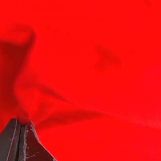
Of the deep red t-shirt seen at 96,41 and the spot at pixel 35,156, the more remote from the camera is the deep red t-shirt seen at 96,41.
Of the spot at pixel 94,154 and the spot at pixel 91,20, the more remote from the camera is the spot at pixel 94,154.
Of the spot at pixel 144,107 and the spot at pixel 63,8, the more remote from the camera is the spot at pixel 144,107.
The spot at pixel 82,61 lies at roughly 166 mm from the camera.
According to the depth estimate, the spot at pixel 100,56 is 169 mm from the camera.
